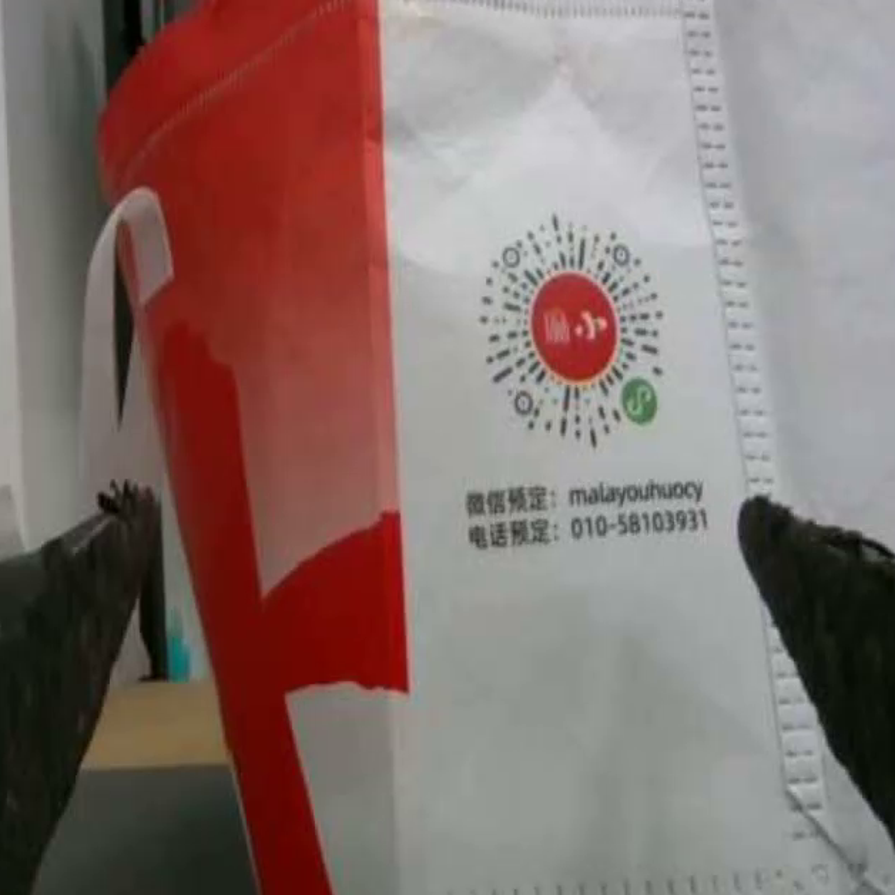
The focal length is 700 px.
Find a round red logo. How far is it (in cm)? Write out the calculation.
Pixel: (576, 329)
Endpoints: (530, 327), (617, 327)
Span in the image = 617 - 530 = 87 px
Physical span ≈ 2.2 cm
Distance from the camera = focal length · physical span / span in the image = 700 · 2.2 / 87 = 17.7 cm
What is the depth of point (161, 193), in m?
0.226
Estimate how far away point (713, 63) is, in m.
0.191
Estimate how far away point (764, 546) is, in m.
0.115
